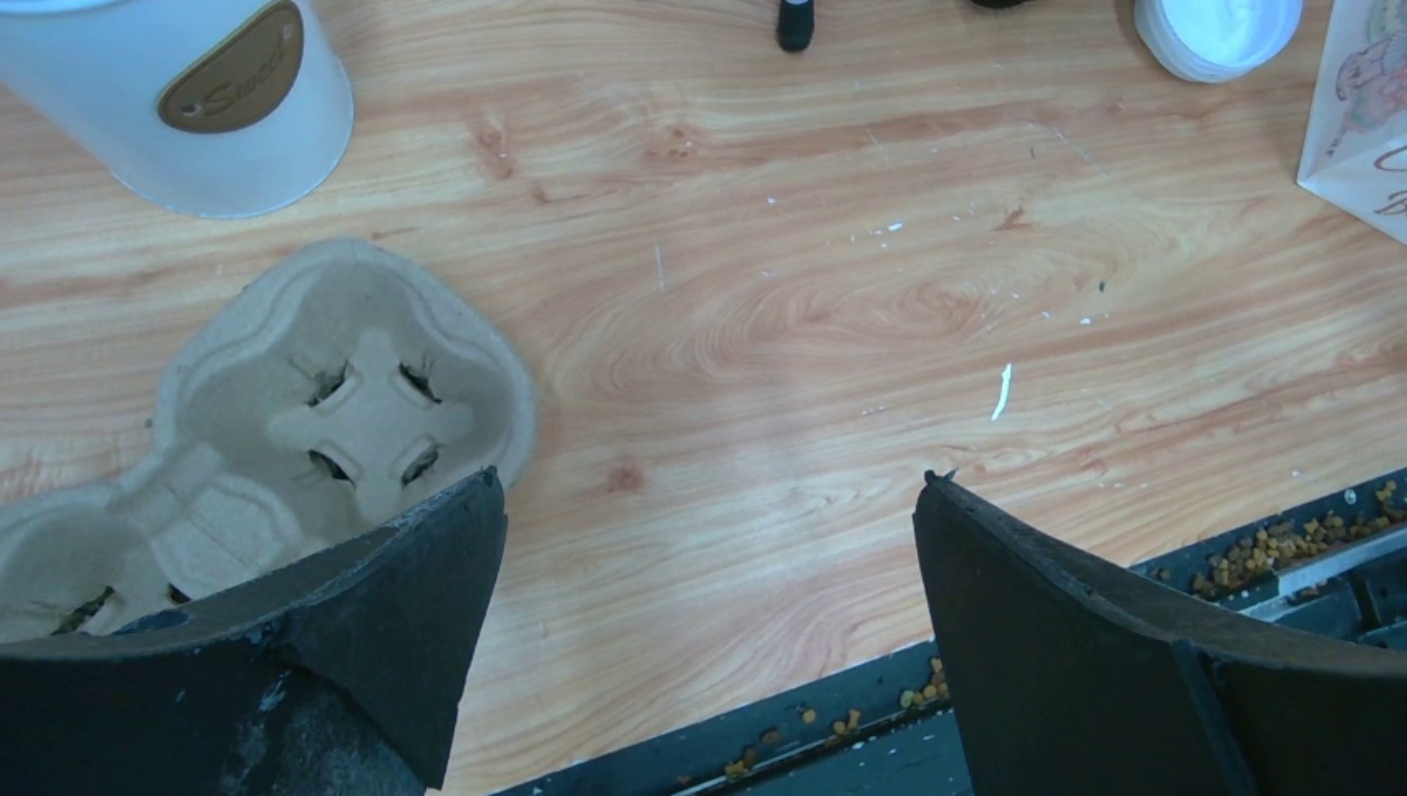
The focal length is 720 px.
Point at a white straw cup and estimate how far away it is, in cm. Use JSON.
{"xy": [1208, 37], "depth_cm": 43.3}
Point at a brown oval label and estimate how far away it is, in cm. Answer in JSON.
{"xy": [226, 92], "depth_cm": 24.1}
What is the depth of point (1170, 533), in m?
0.400
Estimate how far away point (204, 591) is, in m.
0.219
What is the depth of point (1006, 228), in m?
0.405
